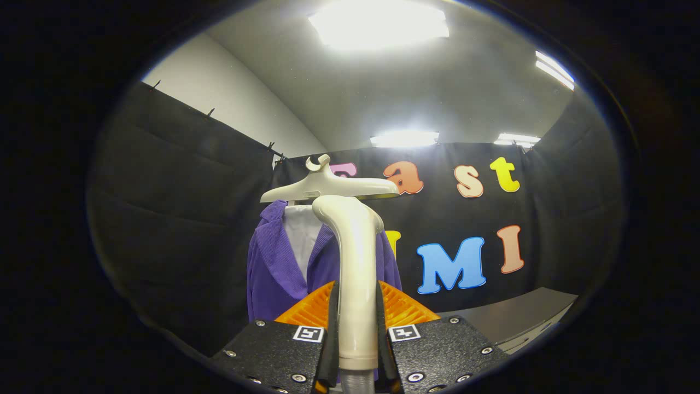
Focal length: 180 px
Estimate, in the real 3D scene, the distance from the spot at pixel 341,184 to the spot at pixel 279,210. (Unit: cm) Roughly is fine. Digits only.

17

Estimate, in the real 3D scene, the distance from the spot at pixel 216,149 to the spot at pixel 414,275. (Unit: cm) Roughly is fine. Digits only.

134

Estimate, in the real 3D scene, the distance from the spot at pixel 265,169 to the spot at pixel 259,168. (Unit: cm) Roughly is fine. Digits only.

7

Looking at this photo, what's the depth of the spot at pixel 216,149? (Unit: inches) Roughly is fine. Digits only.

30

